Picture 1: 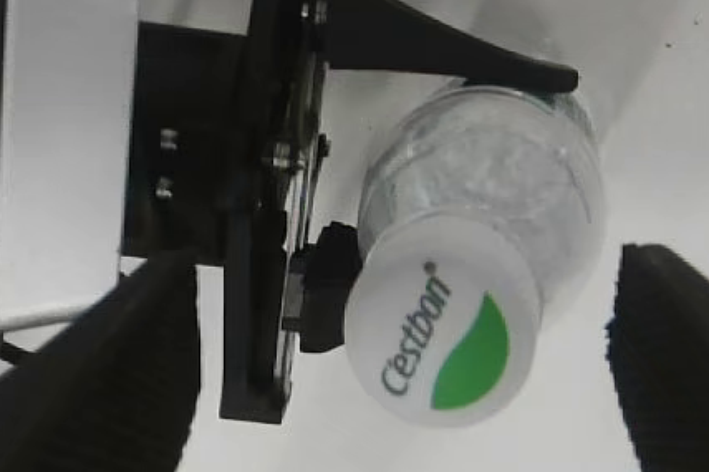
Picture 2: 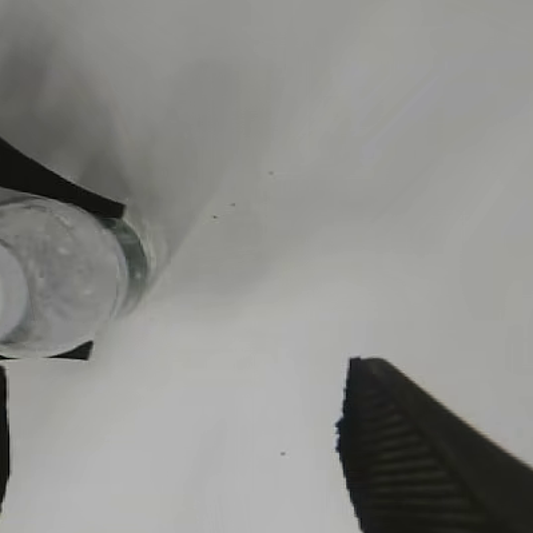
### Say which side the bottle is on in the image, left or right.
left

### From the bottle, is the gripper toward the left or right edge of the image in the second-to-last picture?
left

